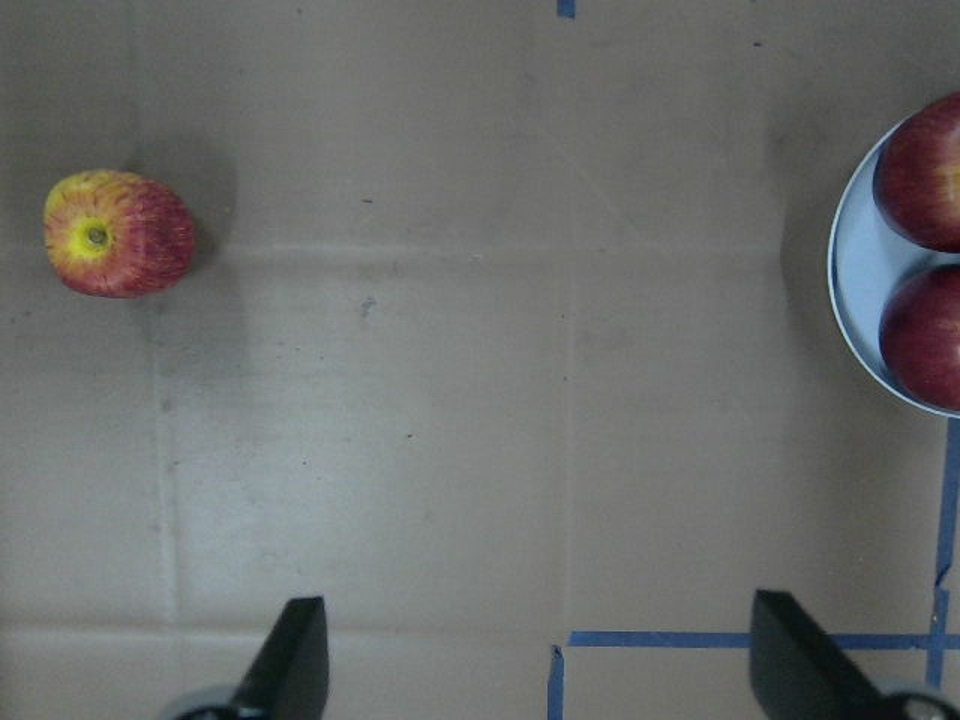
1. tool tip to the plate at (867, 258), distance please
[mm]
approx. 332 millimetres
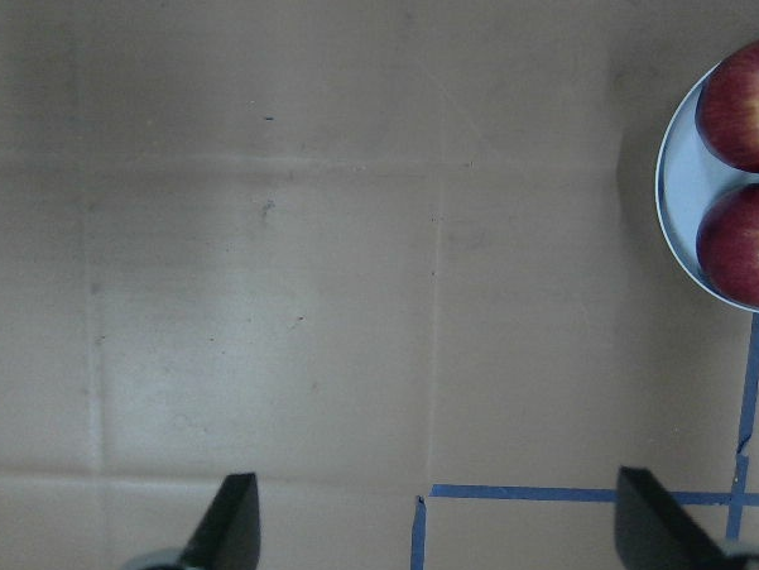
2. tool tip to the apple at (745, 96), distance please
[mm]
approx. 297 millimetres
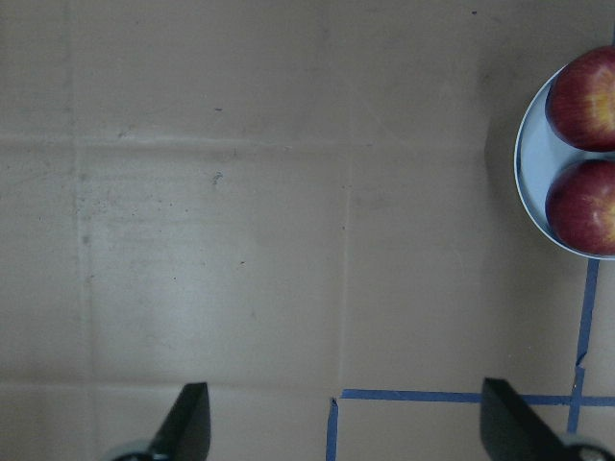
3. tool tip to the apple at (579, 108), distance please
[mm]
approx. 295 millimetres
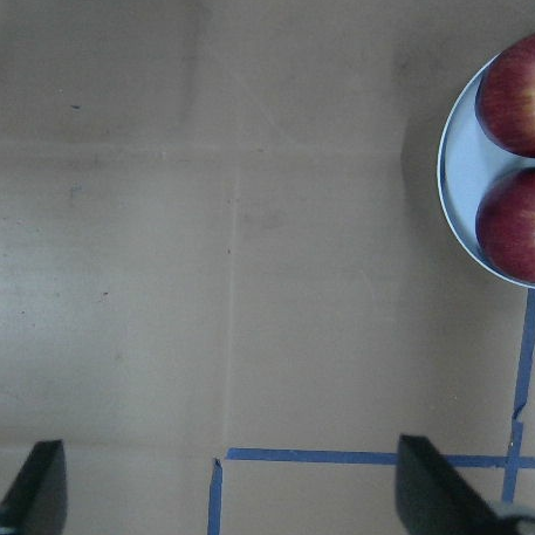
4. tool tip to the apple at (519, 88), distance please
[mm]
approx. 297 millimetres
